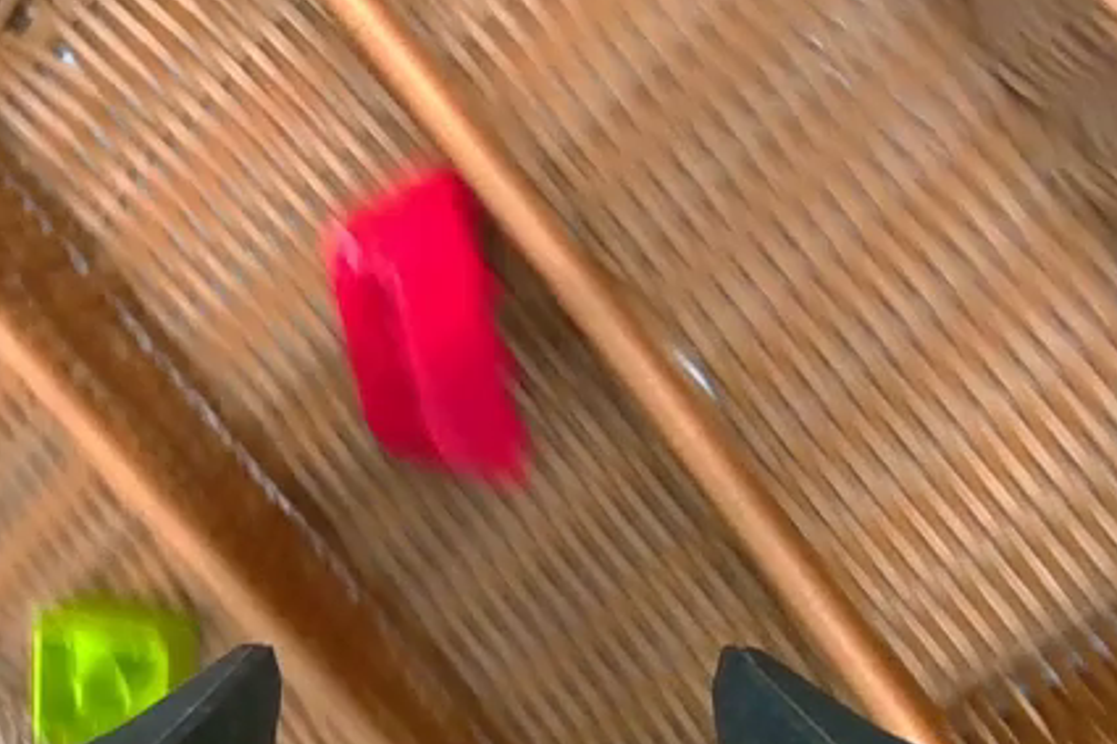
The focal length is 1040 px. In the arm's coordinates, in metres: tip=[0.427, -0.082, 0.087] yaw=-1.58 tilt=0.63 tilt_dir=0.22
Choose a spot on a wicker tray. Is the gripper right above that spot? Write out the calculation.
Wicker tray: at (905, 190)
Where the gripper would land: (564, 513)
Error right in the picture: about 0.070 m
Error up in the picture: about 0.072 m
Picture right, in the arm's axes = (cos(yaw), sin(yaw)) = (cos(-1.58), sin(-1.58)) = (-0.009, -1.000)
Picture up, in the arm's axes = (-sin(yaw), cos(yaw)) = (1.000, -0.009)
Move = error right * picture right + error up * picture up = 0.070 * (-0.009, -1.000) + 0.072 * (1.000, -0.009) = (0.071, -0.071) m
New position = tip + move = (0.427, -0.082) + (0.071, -0.071) = (0.498, -0.153) m
Length of the move = sqrt(0.071^2 + (-0.071)^2) = 0.100 m
Lined up (within 0.02 m)? 0.100 >= 0.02, so no
